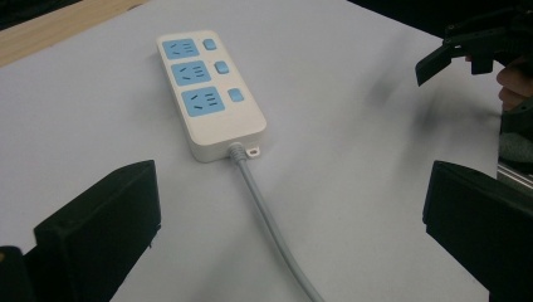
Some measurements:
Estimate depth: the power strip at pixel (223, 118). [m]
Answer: 0.249
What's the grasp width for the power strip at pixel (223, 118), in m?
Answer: 0.071
